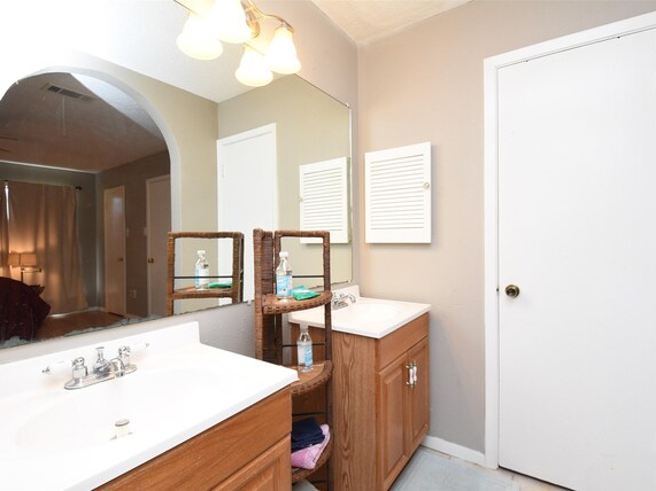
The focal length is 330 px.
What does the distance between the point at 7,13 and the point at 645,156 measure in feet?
7.27

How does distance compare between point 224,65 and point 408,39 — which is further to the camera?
point 408,39

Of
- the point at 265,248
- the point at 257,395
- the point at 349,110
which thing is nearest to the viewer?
the point at 257,395

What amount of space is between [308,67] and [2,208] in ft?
4.75

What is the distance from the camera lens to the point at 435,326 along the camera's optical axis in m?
1.88

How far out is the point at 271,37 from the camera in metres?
1.54

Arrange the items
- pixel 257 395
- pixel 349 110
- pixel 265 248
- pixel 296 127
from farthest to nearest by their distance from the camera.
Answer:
pixel 349 110 > pixel 296 127 > pixel 265 248 > pixel 257 395

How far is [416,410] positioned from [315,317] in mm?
750

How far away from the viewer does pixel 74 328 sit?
37.9 inches

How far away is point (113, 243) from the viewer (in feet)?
3.54

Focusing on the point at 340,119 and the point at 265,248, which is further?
the point at 340,119

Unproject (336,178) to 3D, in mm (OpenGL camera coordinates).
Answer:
(48, 401, -1969)

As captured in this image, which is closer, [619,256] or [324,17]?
[619,256]

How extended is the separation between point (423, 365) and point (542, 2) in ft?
6.23

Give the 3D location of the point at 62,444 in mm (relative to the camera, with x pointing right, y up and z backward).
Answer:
(-605, -454, -756)

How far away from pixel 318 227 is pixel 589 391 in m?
1.52

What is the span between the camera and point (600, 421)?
4.89 feet

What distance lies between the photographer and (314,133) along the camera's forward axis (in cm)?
185

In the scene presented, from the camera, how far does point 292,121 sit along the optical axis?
5.54 ft

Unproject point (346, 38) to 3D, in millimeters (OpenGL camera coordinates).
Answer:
(114, 1284, -2042)

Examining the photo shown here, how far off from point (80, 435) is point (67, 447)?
6cm

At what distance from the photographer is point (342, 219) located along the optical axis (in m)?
2.01

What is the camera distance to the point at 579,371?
153 centimetres
